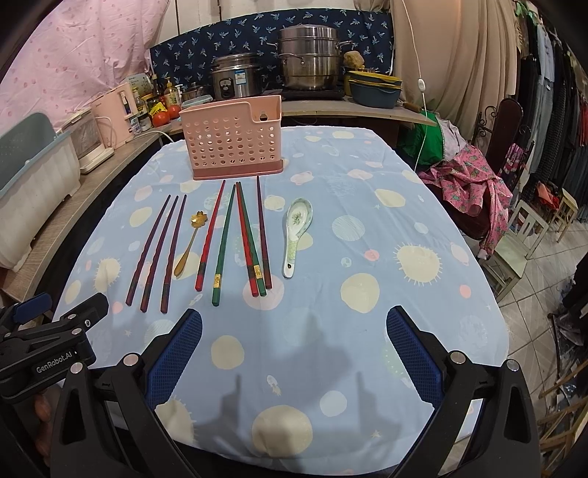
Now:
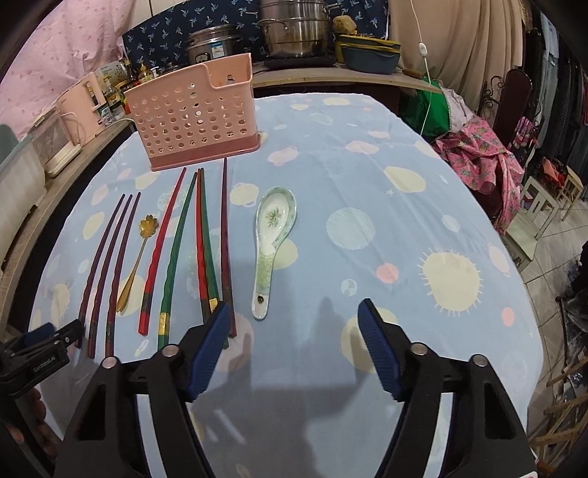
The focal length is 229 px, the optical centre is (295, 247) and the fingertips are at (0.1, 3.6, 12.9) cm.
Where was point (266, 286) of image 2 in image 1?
[292, 258]
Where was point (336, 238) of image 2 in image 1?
[338, 233]
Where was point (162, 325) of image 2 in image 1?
[217, 281]
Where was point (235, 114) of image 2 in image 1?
[267, 144]
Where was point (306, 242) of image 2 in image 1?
[318, 235]
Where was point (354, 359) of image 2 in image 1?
[349, 302]
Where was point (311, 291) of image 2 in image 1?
[321, 263]
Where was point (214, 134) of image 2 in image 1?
[249, 157]
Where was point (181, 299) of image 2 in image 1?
[230, 266]
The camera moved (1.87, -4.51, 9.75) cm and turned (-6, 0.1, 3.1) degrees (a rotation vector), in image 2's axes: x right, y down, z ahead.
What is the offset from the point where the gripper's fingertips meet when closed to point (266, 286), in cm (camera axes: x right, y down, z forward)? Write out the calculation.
In image 1: (292, 258)
Lens distortion: small
Corrected for the turn = (292, 258) rotated by (6, -0.1, -3.1) degrees = (292, 234)
Disparity in y = 234 − 286 = -52 px
Pixels from centre = 234 − 247 = -13 px
Depth = (focal length × move down − pixels from centre × move ahead) / disparity = (229 × (-4.51) − (-13) × 9.75) / (-52) = (-1032.79 − (-126.75)) / (-52) = -906.04 / (-52) = 17.4 cm
Right of the camera = (x − centre x) × depth / focal length = (266 − 295) × 17.4 / 229 = -2.2 cm
Down from the camera = (y − centre y) × depth / focal length = (286 − 247) × 17.4 / 229 = 3.0 cm
Offset = (right, down, depth) − fingertips = (-2.2, 3.0, 17.4) − (0.1, 3.6, 12.9) = (-2.3, -0.6, 4.5) cm
Is that point where the fingertips would close? no
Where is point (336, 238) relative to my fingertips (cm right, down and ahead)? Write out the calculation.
In image 1: (338, 233)
Lens distortion: small
Corrected for the turn = (338, 233) rotated by (6, -0.1, -3.1) degrees = (337, 206)
Disparity in y = 206 − 238 = -32 px
Pixels from centre = 206 − 247 = -41 px
Depth = (focal length × move down − pixels from centre × move ahead) / disparity = (229 × (-4.51) − (-41) × 9.75) / (-32) = (-1032.79 − (-399.75)) / (-32) = -633.04 / (-32) = 19.8 cm
Right of the camera = (x − centre x) × depth / focal length = (336 − 295) × 19.8 / 229 = 3.5 cm
Down from the camera = (y − centre y) × depth / focal length = (238 − 247) × 19.8 / 229 = -0.8 cm
Offset = (right, down, depth) − fingertips = (3.5, -0.8, 19.8) − (0.1, 3.6, 12.9) = (3.4, -4.4, 6.9) cm
Is that point where the fingertips would close? no
